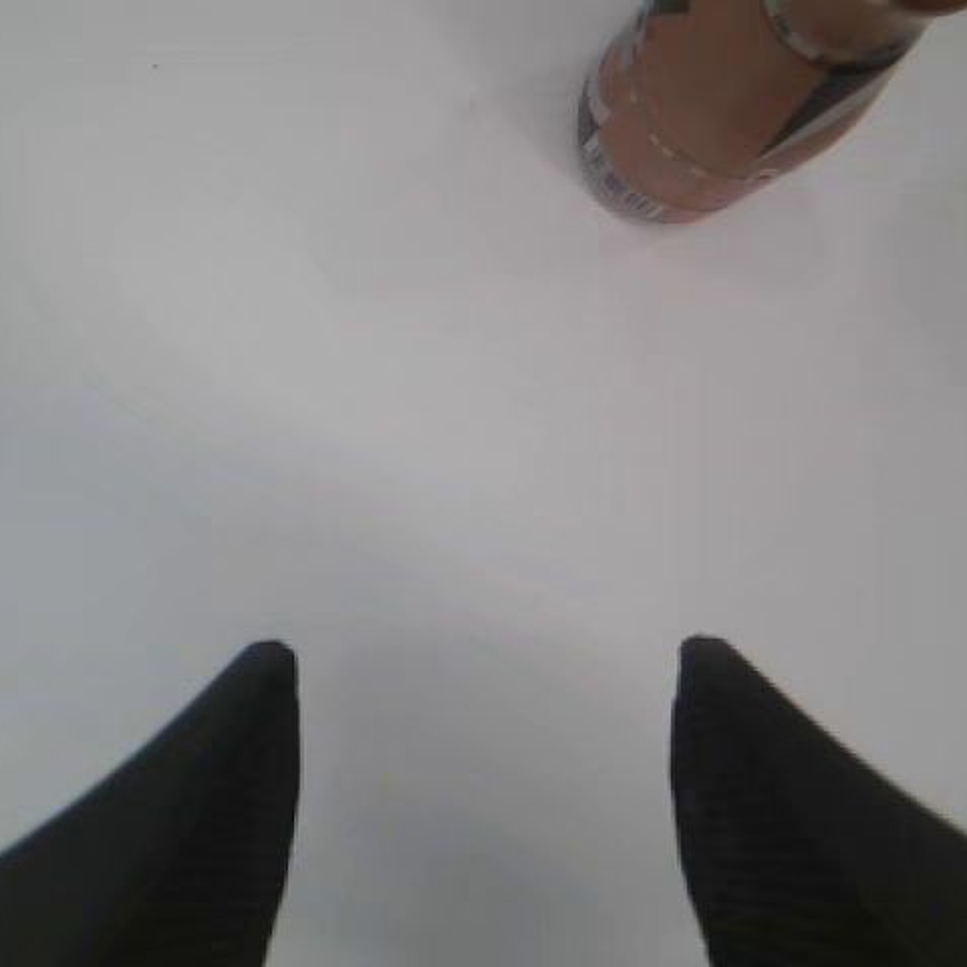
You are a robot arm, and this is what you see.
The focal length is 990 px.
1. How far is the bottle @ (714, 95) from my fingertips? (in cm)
15.4
